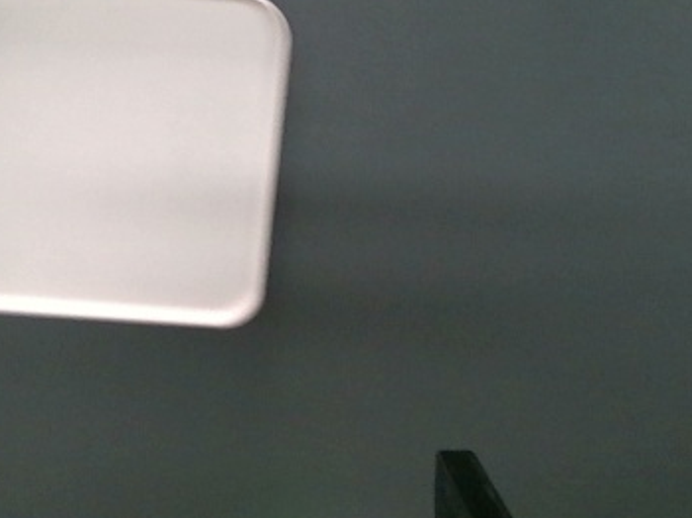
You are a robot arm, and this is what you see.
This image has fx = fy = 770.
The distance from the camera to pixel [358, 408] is 662mm.
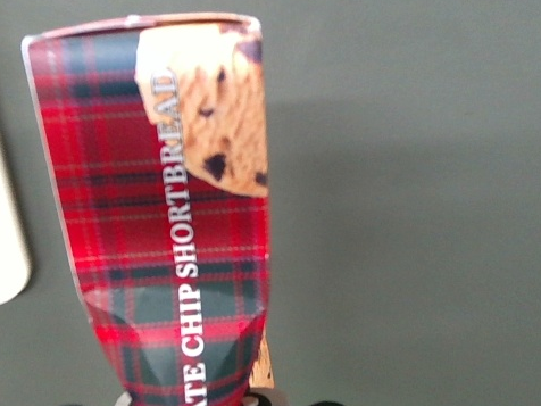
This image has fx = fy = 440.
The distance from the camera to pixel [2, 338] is 334mm.
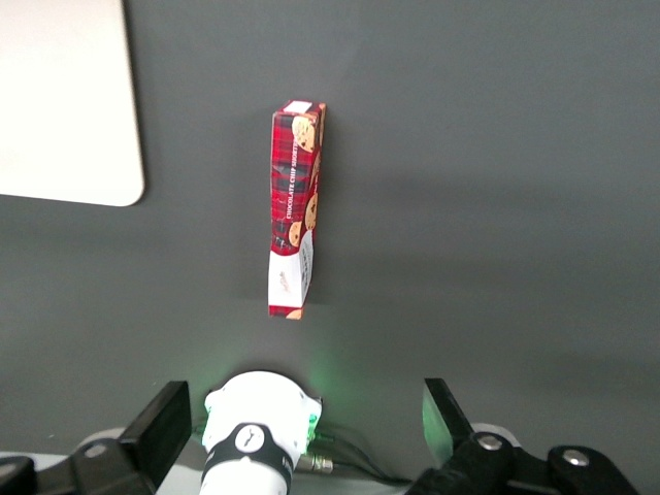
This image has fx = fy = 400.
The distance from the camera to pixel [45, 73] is 469mm.
